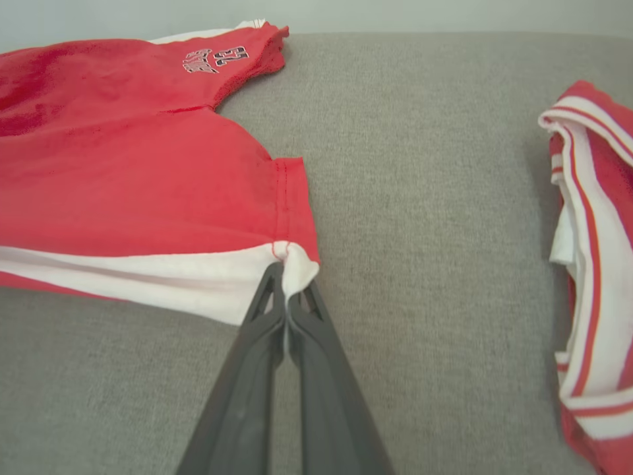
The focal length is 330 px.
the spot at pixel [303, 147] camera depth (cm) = 23
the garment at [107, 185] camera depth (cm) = 21
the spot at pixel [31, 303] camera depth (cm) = 18
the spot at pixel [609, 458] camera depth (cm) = 12
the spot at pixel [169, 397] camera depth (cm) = 15
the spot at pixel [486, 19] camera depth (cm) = 47
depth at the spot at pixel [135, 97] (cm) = 26
